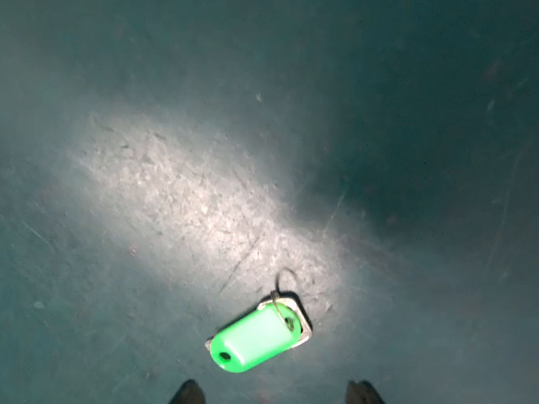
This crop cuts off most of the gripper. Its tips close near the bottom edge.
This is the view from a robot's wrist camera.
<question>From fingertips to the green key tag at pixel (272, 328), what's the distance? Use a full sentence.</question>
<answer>Measured at the fingertips, my distance to the green key tag at pixel (272, 328) is 0.057 m.</answer>
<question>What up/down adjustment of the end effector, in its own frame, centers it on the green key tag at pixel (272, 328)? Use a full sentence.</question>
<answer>The up/down offset of the green key tag at pixel (272, 328) from the tool axis, in the gripper's own frame, is 0.025 m down.</answer>
